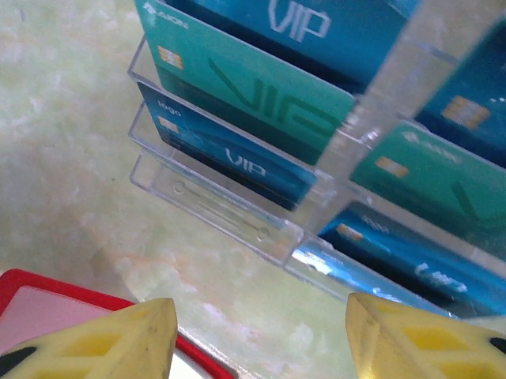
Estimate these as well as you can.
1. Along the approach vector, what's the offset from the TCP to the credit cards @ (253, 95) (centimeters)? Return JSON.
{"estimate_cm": 5.6}
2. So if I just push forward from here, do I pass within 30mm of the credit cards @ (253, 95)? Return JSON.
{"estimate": false}
